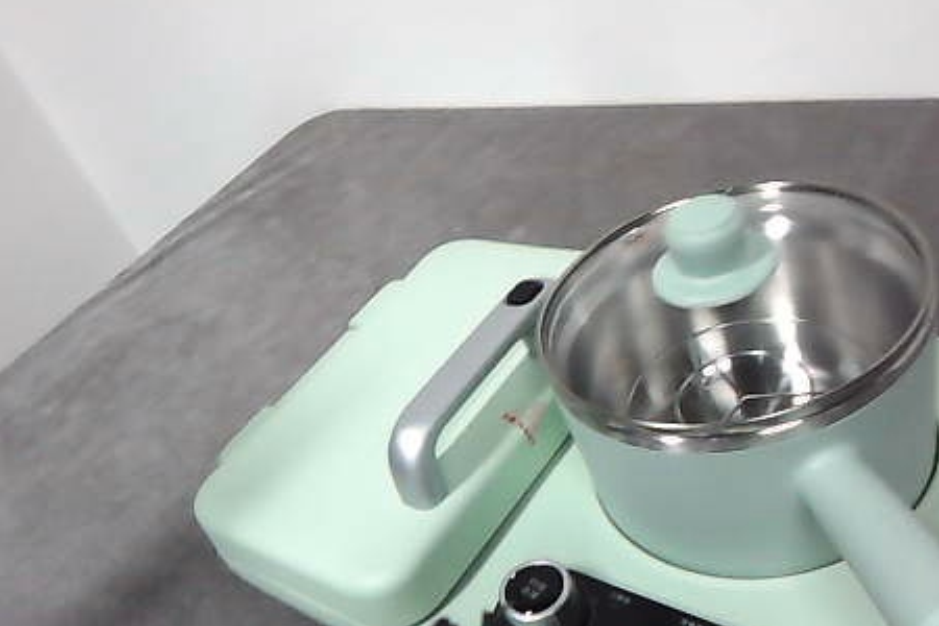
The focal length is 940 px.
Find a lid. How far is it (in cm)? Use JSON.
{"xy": [649, 347], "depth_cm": 42.4}
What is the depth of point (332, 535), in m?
0.45
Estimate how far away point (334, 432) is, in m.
0.51
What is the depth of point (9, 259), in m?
1.42
